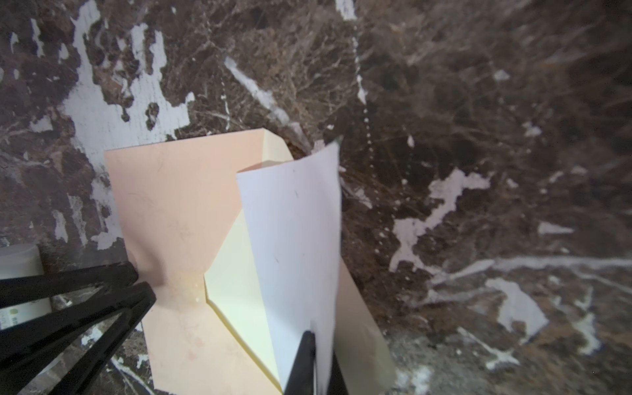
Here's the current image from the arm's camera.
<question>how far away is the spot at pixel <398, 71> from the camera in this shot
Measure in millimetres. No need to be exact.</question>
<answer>86 mm.</answer>
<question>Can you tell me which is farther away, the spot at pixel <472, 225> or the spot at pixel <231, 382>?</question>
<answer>The spot at pixel <231, 382>.</answer>
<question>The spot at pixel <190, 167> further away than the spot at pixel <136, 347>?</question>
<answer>No.</answer>
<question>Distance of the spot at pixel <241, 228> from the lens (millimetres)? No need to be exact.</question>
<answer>118 mm.</answer>
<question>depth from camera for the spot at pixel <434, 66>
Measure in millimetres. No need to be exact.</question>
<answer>82 mm.</answer>
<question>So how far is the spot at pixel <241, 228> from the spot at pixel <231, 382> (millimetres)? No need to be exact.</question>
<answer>98 mm.</answer>
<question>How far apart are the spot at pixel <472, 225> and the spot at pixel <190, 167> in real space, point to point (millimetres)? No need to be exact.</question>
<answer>137 mm.</answer>
